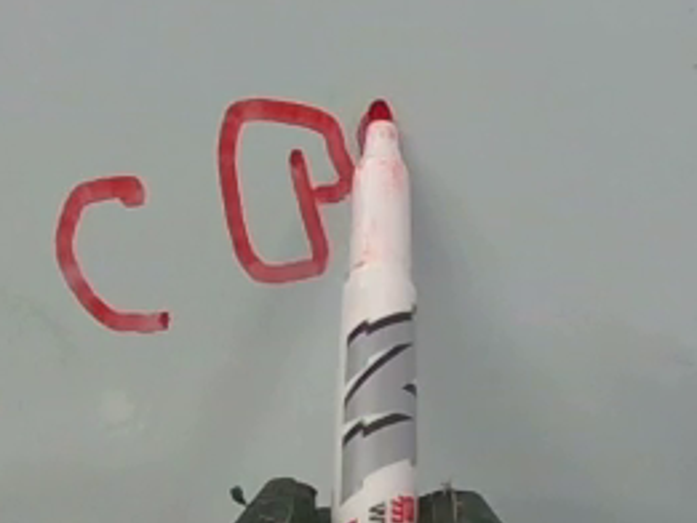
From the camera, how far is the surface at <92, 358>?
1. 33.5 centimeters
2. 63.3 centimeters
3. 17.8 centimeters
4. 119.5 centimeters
3
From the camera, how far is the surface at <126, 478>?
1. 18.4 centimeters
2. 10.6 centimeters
1
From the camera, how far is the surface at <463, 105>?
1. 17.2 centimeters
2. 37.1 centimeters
1
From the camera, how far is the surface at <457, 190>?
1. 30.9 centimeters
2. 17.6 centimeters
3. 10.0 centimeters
2
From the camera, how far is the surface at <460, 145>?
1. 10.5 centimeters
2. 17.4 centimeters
2
